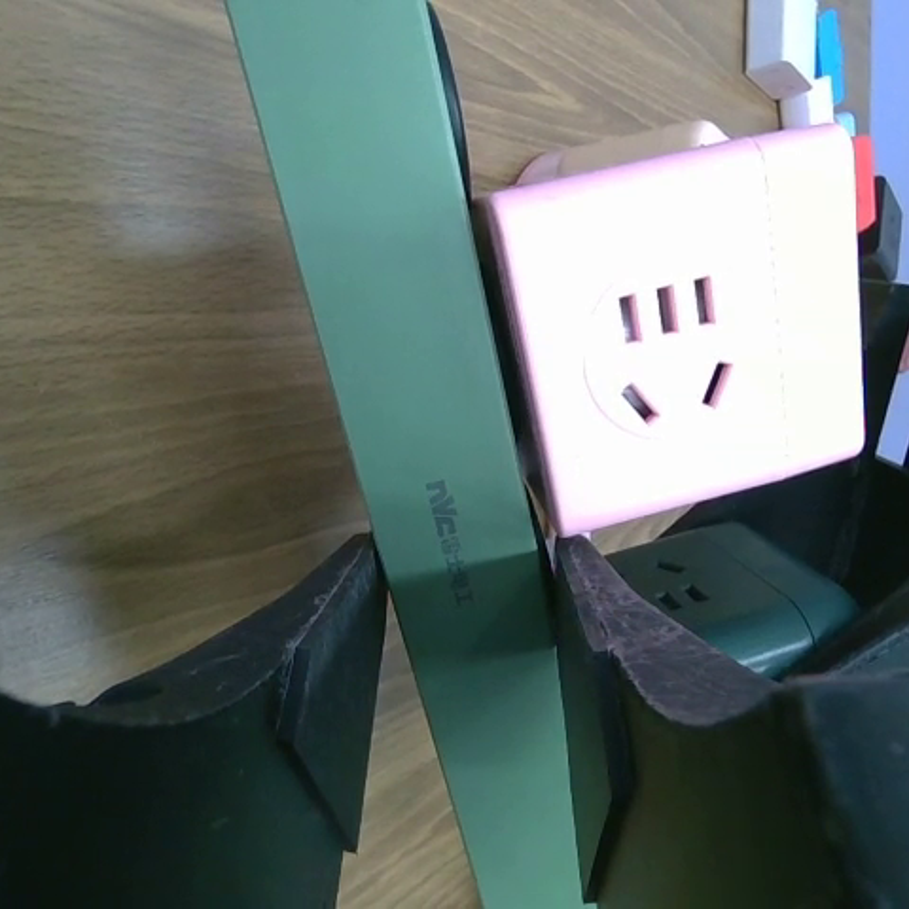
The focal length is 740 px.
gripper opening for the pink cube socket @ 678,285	5.8 cm
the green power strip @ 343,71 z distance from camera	10.5 cm
